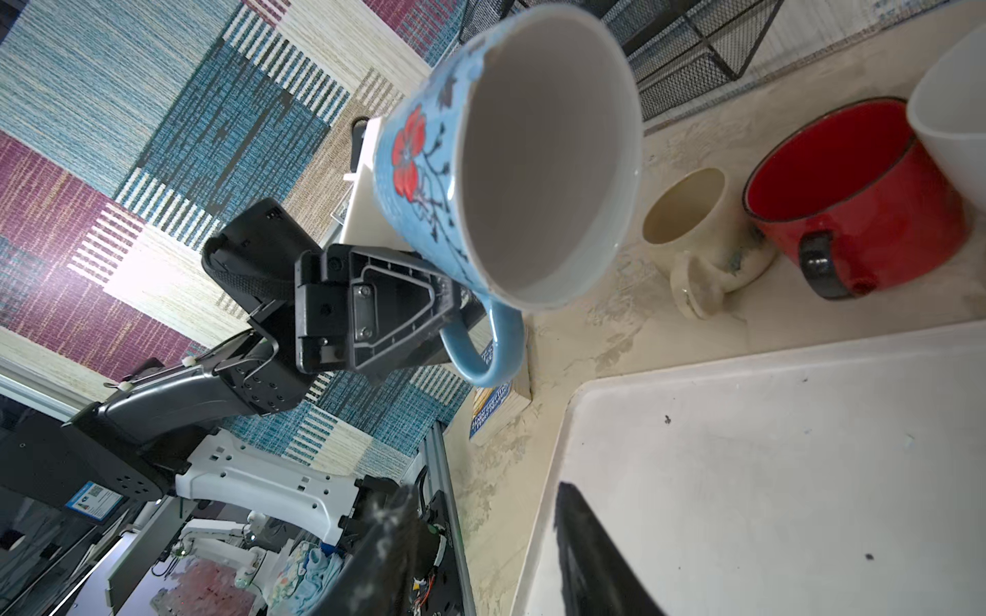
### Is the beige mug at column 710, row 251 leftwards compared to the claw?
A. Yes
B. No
B

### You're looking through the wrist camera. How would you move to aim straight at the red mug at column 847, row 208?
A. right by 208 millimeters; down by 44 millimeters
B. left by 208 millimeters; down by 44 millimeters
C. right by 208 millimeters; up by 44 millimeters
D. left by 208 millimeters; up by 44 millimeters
C

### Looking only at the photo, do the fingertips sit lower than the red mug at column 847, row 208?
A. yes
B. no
A

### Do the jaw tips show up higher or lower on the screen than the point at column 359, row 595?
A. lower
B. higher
B

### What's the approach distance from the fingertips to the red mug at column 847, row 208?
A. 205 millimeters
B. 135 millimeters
B

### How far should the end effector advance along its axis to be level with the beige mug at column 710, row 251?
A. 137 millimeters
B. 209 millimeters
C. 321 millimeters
B

